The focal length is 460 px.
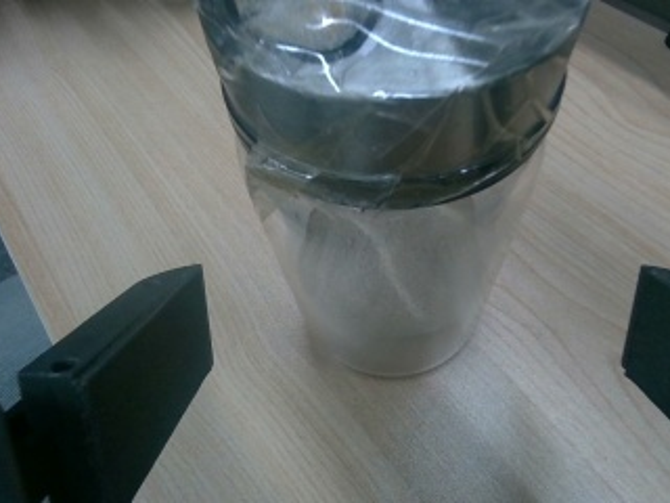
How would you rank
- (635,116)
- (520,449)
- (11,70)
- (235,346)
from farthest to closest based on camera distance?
(11,70) → (635,116) → (235,346) → (520,449)

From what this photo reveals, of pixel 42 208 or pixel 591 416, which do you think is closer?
pixel 591 416

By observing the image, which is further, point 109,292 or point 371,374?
point 109,292

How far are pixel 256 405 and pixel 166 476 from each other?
2.8 cm

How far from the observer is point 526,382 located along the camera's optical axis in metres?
0.120

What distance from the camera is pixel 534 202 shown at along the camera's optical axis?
15.0 cm

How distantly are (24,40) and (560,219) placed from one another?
273 mm

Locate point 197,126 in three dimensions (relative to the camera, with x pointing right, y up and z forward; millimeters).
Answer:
(-55, 51, 192)

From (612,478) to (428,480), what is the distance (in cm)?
4.5

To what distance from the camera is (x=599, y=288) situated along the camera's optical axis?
0.130m

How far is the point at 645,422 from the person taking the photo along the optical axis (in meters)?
0.110

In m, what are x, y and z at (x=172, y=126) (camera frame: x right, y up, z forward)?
(-0.066, 0.051, 0.194)

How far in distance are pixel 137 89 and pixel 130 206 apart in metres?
0.069

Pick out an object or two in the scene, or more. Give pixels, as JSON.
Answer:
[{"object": "clear jar", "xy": [392, 198]}]

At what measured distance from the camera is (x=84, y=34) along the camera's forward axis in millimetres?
243

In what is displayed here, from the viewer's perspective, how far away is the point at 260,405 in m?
0.128

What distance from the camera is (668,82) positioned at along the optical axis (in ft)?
0.562

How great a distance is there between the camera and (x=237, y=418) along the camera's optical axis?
0.127 meters
